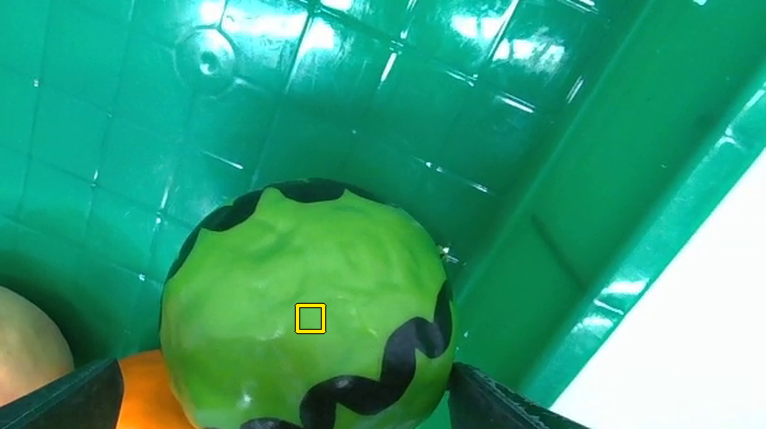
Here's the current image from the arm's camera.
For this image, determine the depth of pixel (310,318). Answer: 11.5 cm
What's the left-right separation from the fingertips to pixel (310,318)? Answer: Right 0.8 cm
